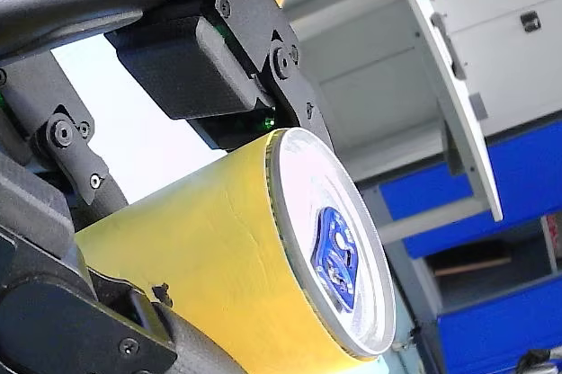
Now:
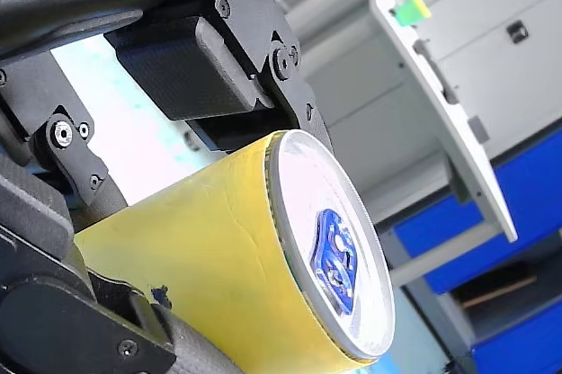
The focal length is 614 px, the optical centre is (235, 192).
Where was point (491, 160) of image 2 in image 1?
[486, 137]
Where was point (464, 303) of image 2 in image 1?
[436, 271]
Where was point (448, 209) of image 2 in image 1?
[436, 177]
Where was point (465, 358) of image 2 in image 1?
[430, 325]
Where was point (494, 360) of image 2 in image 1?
[458, 334]
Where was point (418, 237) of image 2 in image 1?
[403, 199]
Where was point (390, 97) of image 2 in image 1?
[397, 60]
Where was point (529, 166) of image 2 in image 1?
[521, 151]
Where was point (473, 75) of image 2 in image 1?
[481, 54]
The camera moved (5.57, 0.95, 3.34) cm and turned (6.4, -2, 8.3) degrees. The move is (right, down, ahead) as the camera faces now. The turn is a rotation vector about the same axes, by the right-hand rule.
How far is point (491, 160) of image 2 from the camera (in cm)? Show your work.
Match in image 1: (486, 137)
Lens distortion: too large to triangulate
Estimated depth ≈ 241.7 cm
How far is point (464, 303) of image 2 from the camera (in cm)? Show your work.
Match in image 1: (436, 271)
Lens distortion: too large to triangulate
Estimated depth ≈ 319.5 cm
